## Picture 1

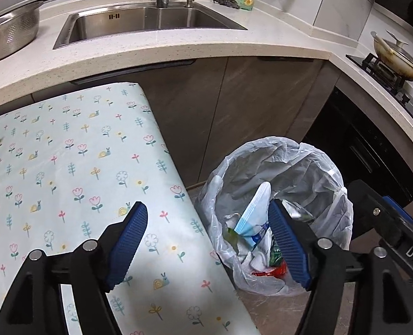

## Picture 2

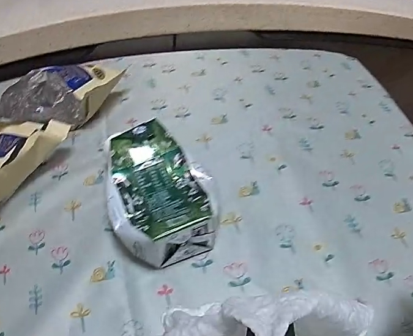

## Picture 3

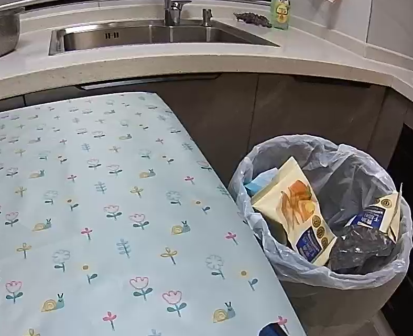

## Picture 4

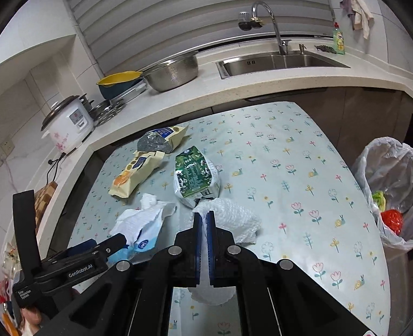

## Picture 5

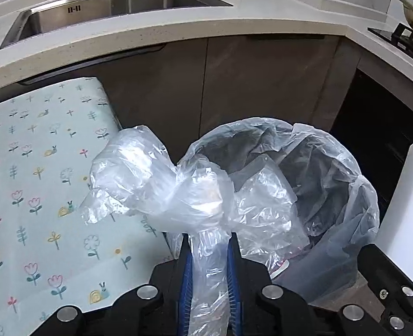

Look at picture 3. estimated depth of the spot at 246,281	10 inches.
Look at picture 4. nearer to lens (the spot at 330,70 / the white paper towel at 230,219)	The white paper towel at 230,219.
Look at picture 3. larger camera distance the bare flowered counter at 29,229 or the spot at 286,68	The spot at 286,68.
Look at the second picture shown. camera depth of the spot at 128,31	18 inches.
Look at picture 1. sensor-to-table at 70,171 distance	10 inches.
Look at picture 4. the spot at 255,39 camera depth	30 inches.
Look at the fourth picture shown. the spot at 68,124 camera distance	21 inches.
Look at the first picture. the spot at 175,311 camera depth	7 inches.
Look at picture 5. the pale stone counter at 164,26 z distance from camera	18 inches.
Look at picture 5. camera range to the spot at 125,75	20 inches.
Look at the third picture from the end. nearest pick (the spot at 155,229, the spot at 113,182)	The spot at 155,229.
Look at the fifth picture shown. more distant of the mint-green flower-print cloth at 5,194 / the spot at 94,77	The spot at 94,77.
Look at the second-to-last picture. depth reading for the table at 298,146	12 inches.
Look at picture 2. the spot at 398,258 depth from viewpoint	10 inches.
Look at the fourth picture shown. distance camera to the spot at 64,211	15 inches.
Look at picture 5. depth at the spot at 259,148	14 inches.
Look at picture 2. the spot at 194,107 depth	16 inches.
